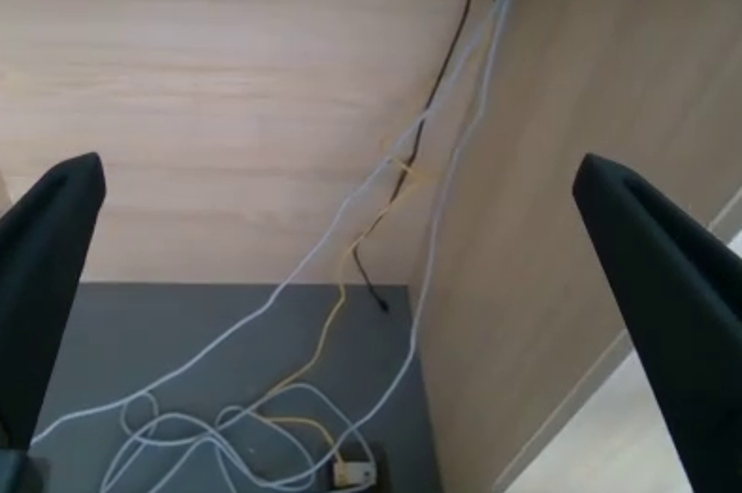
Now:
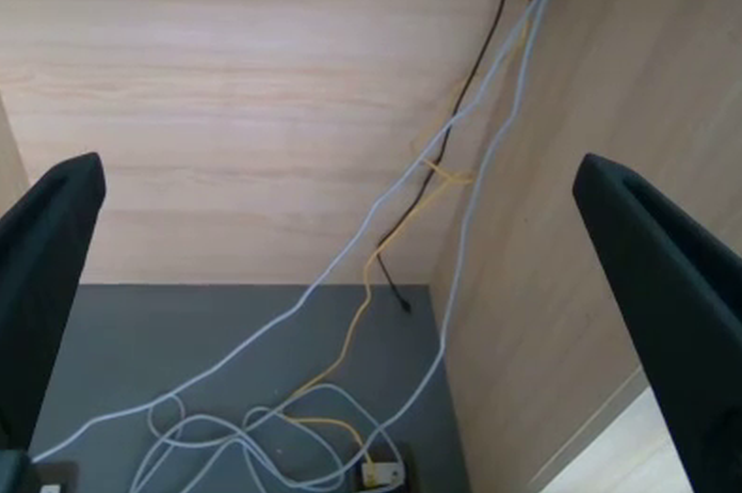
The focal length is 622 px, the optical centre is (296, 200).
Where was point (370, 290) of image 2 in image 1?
[344, 289]
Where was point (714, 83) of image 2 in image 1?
[659, 80]
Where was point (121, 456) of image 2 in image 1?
[93, 453]
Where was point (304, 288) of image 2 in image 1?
[274, 287]
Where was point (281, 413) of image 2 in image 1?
[254, 411]
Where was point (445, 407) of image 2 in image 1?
[420, 406]
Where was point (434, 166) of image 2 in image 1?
[404, 165]
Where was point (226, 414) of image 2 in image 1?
[199, 413]
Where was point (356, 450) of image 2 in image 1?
[327, 449]
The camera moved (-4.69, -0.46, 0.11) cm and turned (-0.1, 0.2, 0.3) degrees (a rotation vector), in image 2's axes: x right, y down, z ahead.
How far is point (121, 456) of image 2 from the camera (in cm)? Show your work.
Same point in image 1: (93, 453)
Lens distortion: small
With the camera's turn undone = (93, 453) rotated by (0.1, -0.2, -0.3) degrees = (92, 453)
Shift in x = 92 - 121 = -29 px
Pixels from centre = 92 - 296 = -204 px
Depth = (focal length * move right - pixels from centre * move ahead) / shift = (622 * (-4.69) - (-204) * 0.11) / (-29) = (-2917.18 - (-22.44)) / (-29) = -2894.74 / (-29) = 99.8 cm
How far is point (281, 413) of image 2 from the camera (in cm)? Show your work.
Same point in image 1: (254, 411)
Lens distortion: small
With the camera's turn undone = (254, 411) rotated by (0.1, -0.2, -0.3) degrees = (253, 410)
Shift in x = 253 - 281 = -28 px
Pixels from centre = 253 - 296 = -43 px
Depth = (focal length * move right - pixels from centre * move ahead) / shift = (622 * (-4.69) - (-43) * 0.11) / (-28) = (-2917.18 - (-4.73)) / (-28) = -2912.45 / (-28) = 104.0 cm
